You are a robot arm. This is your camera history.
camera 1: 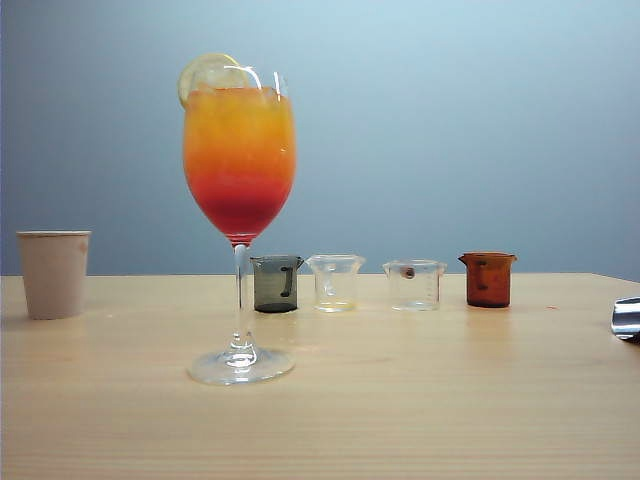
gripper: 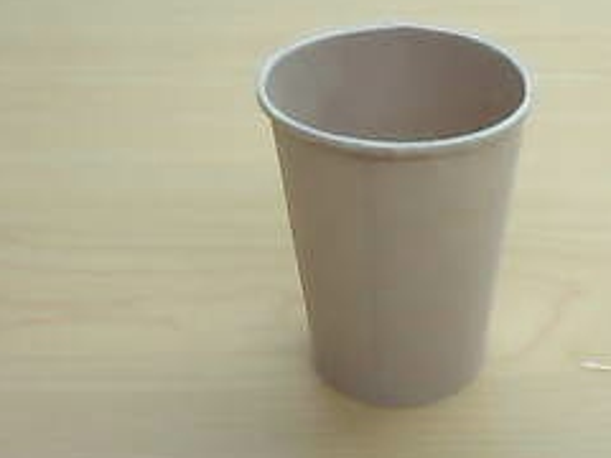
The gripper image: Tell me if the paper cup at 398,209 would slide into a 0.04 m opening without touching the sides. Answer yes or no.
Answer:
no
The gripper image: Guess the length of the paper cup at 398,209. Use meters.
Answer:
0.111
